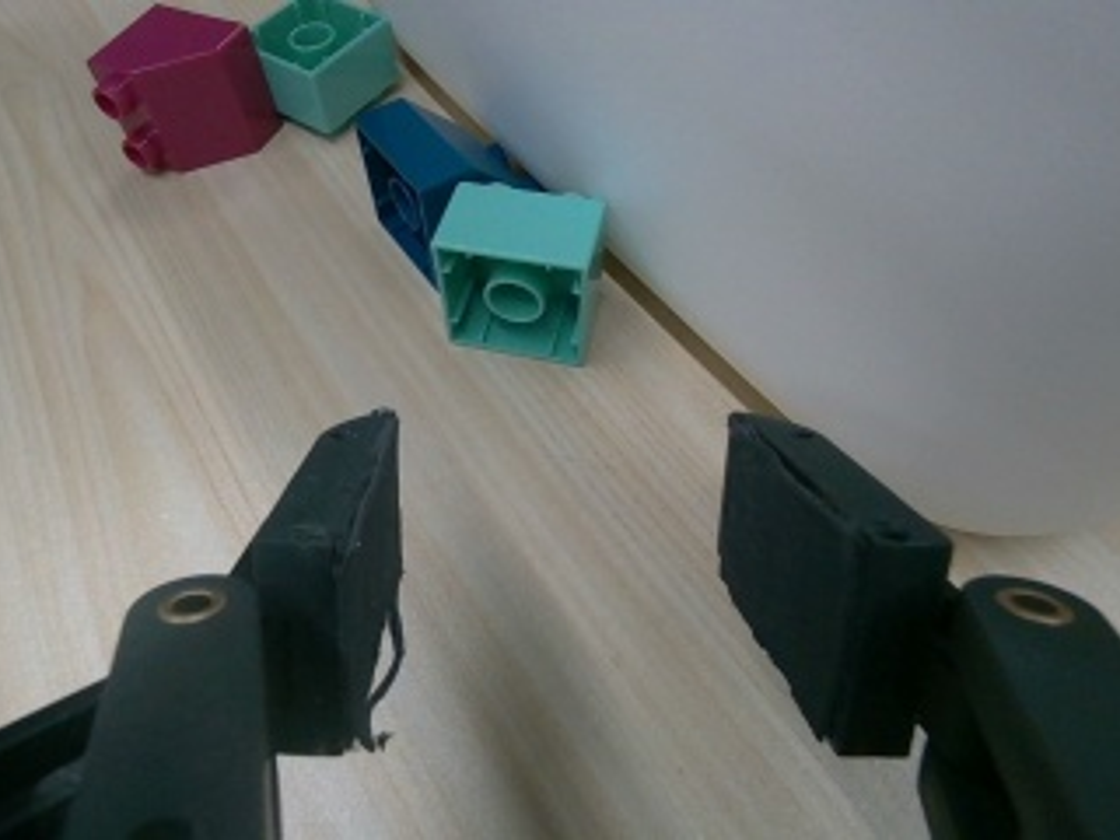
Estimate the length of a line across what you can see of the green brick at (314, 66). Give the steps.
Physical size ≈ 3.7 cm
Endpoints: (267, 82), (394, 40)
Size in the image = √((394 - 267)² + (82 - 40)²) = 134 px
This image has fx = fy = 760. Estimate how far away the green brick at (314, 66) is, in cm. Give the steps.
Depth = focal length · physical size / size in the image = 760 · 3.7 / 134 = 21.0 cm
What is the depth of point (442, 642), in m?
0.139
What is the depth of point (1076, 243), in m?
0.086
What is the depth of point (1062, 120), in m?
0.078
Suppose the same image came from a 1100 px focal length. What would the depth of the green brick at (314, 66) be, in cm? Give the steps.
Depth = focal length · physical size / size in the image = 1100 · 3.7 / 134 = 30.4 cm
